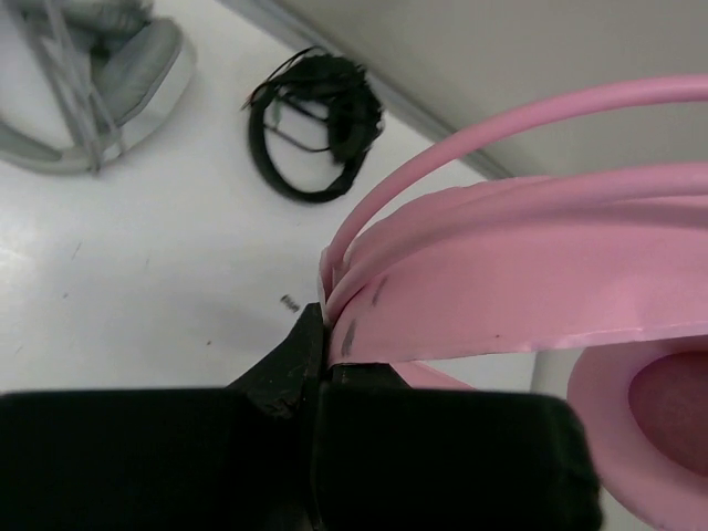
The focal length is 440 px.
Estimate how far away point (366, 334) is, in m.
0.100
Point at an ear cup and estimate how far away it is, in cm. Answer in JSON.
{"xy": [128, 80], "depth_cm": 36.4}
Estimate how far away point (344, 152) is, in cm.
55.5
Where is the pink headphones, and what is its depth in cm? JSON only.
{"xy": [529, 264], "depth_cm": 8.9}
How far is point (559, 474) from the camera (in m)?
0.031
